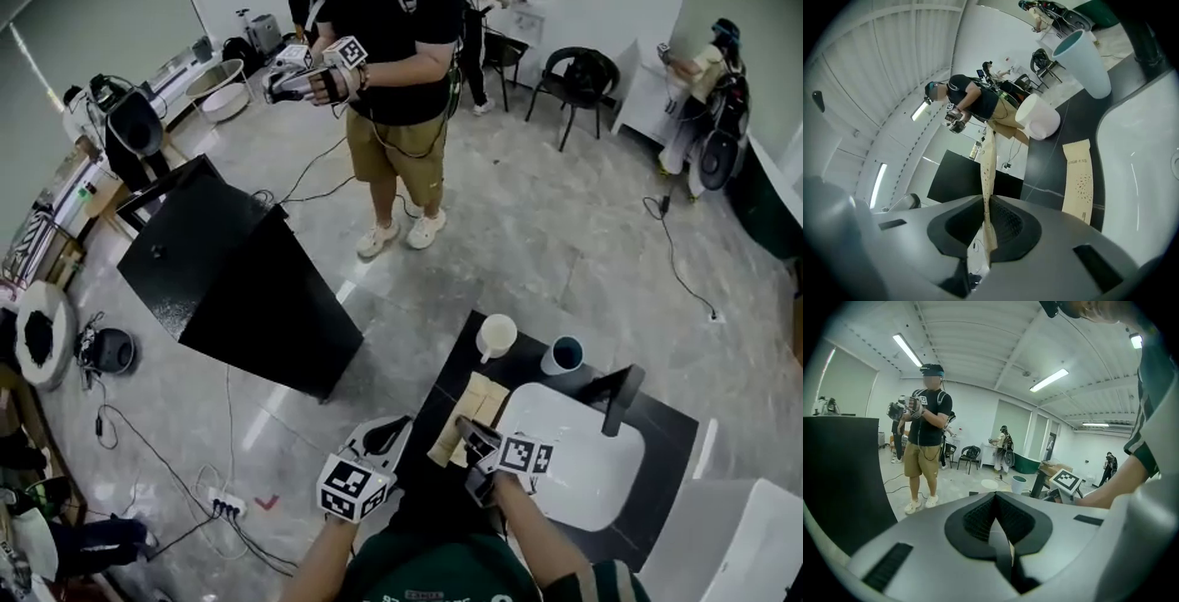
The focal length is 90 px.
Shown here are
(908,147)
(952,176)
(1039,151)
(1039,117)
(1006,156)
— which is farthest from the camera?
(908,147)

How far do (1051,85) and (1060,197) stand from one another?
2.311 m

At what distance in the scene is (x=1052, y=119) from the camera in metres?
0.181

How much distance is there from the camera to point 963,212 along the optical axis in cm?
7.2

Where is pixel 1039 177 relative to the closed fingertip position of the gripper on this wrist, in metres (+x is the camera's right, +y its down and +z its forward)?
(0.130, 0.012, 0.089)

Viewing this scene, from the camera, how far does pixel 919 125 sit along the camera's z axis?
2.741 m

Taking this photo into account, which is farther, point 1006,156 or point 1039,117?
point 1006,156

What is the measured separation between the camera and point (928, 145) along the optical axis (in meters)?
3.343

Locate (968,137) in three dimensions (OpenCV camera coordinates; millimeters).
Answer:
(-1008, -635, 4072)

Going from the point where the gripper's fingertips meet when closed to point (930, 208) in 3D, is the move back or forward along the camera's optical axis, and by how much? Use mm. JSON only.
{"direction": "back", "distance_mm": 33}

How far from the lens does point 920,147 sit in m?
3.098

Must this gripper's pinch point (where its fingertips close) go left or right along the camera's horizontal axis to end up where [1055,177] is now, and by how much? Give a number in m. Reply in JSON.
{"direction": "right", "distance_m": 0.144}

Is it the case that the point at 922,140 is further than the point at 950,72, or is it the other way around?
the point at 922,140

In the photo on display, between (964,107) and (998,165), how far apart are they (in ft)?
6.224

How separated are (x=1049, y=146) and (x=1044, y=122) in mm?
64

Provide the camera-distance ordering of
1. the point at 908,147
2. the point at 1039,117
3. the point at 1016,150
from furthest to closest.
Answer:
1. the point at 908,147
2. the point at 1016,150
3. the point at 1039,117

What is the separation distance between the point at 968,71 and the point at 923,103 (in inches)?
70.09

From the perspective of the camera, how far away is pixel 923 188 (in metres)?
2.921

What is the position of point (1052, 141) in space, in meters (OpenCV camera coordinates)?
(0.160, -0.023, 0.199)

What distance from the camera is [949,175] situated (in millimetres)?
553

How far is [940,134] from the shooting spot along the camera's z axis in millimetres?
3619

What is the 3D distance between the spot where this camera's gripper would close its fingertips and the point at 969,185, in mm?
540

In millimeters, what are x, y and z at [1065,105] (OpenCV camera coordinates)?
(212, -127, 189)

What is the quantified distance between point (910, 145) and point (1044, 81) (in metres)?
4.736

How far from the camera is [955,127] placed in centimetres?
87.7

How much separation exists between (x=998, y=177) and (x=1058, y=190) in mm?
566
